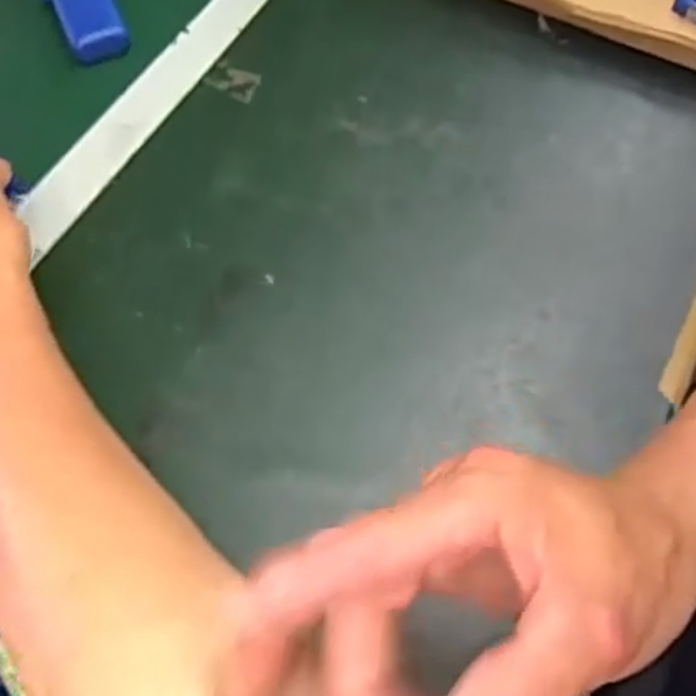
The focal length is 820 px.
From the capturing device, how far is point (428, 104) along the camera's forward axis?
22.95 inches

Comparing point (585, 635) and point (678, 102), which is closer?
point (585, 635)

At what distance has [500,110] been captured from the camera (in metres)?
0.581

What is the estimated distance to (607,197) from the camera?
55.3cm

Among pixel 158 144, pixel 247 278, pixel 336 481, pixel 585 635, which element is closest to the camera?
pixel 585 635

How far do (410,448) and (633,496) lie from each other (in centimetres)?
21.1

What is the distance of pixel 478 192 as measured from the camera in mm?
560

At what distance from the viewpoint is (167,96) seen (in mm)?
619

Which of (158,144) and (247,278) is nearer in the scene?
(247,278)

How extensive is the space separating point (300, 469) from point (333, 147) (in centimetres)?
22.8

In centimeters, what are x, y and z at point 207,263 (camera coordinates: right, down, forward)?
(-9.0, -5.5, 53.3)

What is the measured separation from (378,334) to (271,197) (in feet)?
0.400

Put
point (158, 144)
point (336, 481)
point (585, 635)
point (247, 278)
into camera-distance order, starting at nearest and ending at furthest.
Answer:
point (585, 635) < point (336, 481) < point (247, 278) < point (158, 144)

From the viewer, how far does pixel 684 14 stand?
0.604 metres

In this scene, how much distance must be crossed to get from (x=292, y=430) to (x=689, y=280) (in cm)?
27.3

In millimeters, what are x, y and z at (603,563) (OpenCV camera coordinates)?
(77, 64, 250)

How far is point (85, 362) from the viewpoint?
0.509 meters

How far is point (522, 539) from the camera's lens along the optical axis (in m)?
0.252

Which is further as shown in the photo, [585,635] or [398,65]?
[398,65]

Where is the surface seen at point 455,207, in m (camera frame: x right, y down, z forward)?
(0.074, -0.097, 0.555)

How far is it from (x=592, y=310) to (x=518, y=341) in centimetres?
5.6

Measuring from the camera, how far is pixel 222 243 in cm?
53.6

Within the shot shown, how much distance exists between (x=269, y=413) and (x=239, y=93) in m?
0.247
